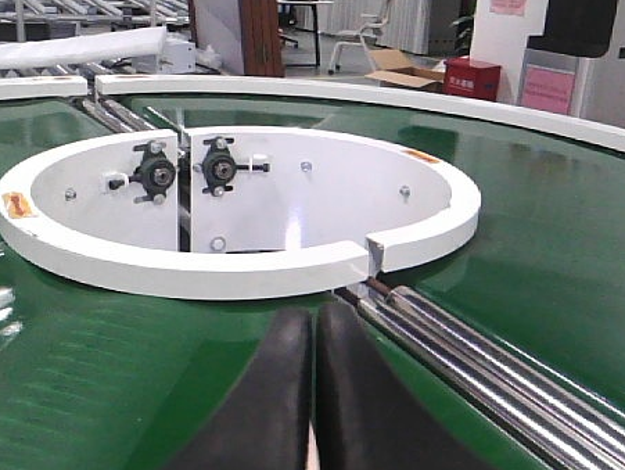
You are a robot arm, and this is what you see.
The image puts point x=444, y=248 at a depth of 0.806 m.
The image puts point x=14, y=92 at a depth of 1.452 m.
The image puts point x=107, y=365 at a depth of 0.576 m.
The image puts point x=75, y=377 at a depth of 0.557 m.
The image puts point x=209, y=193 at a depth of 1.202 m.
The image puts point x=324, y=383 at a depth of 0.097 m.
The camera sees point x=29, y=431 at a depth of 0.496 m.
